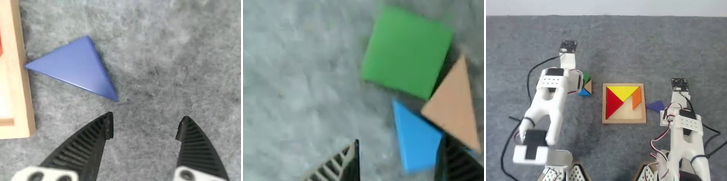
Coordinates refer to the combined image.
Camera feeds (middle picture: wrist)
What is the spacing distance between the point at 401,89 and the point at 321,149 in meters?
0.05

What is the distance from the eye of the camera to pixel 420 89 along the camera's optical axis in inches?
5.95

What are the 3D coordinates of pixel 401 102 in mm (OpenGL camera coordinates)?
(18, -6, -159)

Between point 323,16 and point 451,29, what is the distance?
5.9 cm

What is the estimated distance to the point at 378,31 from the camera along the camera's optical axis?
5.86 inches

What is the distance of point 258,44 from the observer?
160 mm

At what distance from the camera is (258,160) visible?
162 millimetres

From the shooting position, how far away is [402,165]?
0.16m

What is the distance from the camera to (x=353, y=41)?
0.520ft

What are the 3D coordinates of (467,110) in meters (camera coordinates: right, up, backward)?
(0.048, -0.009, -0.150)

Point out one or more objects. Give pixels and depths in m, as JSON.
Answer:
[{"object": "tan triangle", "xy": [454, 106], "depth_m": 0.150}]

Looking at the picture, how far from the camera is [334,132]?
0.526 feet

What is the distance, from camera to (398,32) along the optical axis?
14.9cm

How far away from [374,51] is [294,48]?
1.51 inches
